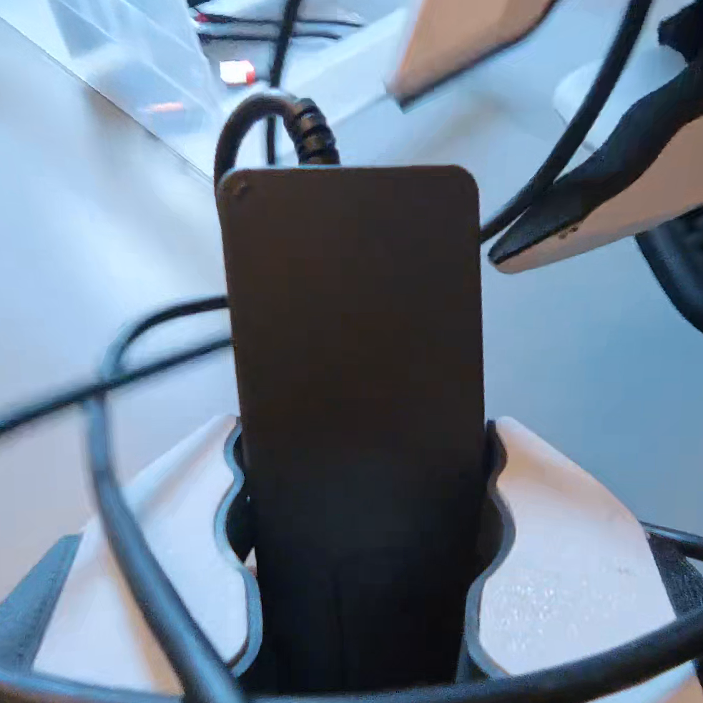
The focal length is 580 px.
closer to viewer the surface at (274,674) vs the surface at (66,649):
The surface at (66,649).
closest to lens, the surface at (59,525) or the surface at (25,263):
The surface at (59,525).
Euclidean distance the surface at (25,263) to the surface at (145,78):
0.114 m.
